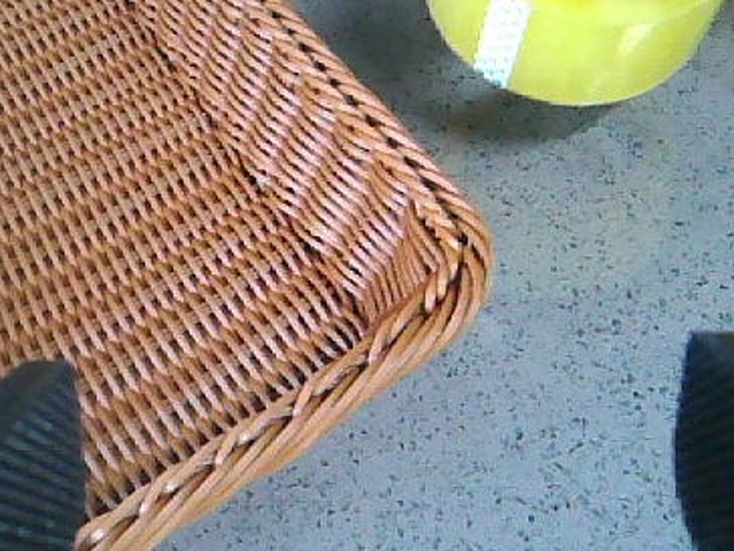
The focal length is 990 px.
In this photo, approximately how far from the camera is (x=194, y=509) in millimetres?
262

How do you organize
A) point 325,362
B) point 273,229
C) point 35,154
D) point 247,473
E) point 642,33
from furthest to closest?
point 35,154 > point 273,229 > point 325,362 > point 642,33 > point 247,473

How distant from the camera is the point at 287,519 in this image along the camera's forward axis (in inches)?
12.80

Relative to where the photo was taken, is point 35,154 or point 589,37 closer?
point 589,37

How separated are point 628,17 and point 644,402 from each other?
127 mm

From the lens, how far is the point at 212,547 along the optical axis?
323 mm

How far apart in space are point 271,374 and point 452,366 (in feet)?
0.203

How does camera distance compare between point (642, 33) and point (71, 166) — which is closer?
point (642, 33)

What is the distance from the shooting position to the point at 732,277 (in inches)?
13.86

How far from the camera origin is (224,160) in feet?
1.284

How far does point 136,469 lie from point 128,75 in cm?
17.5

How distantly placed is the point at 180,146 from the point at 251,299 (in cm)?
8.1

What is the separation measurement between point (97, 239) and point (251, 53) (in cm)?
9.0

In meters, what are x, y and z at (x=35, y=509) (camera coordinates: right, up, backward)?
(-0.031, -0.021, -0.097)

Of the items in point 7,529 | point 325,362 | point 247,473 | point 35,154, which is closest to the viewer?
point 7,529

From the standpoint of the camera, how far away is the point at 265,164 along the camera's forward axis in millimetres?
375

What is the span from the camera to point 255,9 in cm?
35.8

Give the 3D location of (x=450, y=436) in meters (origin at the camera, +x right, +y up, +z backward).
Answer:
(0.028, -0.053, -0.334)

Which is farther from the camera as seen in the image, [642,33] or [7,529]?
[642,33]

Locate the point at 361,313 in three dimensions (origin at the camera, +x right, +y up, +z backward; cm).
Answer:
(-0.2, -1.3, -34.5)

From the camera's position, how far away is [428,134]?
404mm

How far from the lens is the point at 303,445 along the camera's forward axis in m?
0.268

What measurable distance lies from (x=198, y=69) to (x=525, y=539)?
0.724ft
